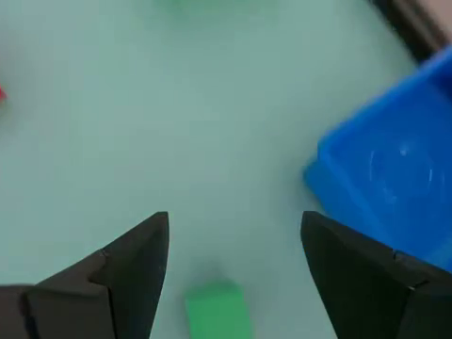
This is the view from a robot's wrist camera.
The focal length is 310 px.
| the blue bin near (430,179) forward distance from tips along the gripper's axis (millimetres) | 86 |
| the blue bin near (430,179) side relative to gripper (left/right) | right |
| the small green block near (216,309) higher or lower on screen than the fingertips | lower |
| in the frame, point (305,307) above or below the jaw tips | below |
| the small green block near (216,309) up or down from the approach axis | down |
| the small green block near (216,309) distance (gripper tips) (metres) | 0.054 |
